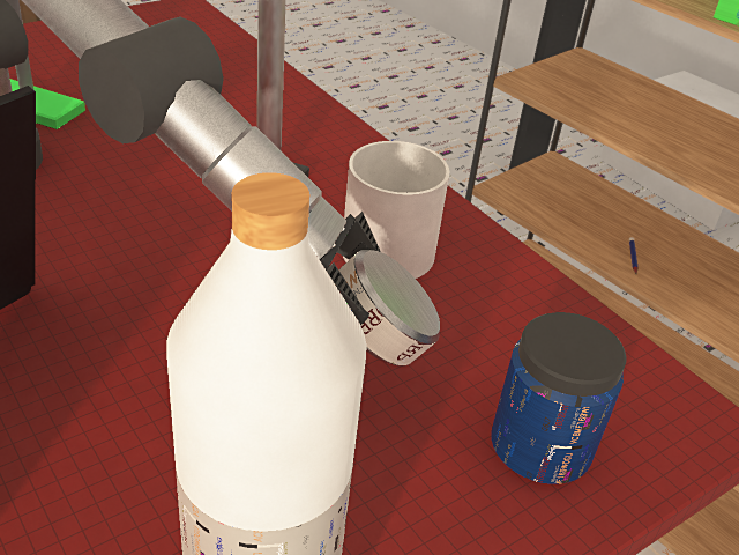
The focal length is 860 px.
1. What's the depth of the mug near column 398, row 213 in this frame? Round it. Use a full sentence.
In this image, the depth of the mug near column 398, row 213 is roughly 0.74 m.
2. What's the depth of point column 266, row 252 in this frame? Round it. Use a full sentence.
In this image, the depth of point column 266, row 252 is roughly 0.33 m.
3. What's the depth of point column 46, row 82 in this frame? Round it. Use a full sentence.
In this image, the depth of point column 46, row 82 is roughly 1.03 m.
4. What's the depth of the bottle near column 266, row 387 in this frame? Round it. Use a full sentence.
In this image, the depth of the bottle near column 266, row 387 is roughly 0.34 m.
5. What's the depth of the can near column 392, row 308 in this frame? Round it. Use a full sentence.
In this image, the depth of the can near column 392, row 308 is roughly 0.58 m.
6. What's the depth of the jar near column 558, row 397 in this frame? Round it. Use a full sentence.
In this image, the depth of the jar near column 558, row 397 is roughly 0.57 m.
